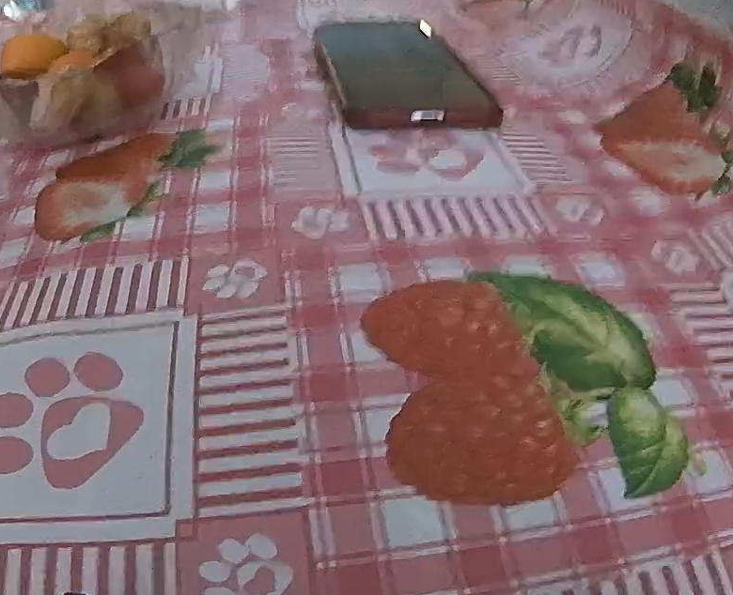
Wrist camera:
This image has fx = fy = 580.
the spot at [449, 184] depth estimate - 8.8 inches
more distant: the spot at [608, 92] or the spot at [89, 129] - the spot at [608, 92]
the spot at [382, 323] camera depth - 6.5 inches
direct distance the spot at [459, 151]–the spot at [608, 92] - 4.6 inches
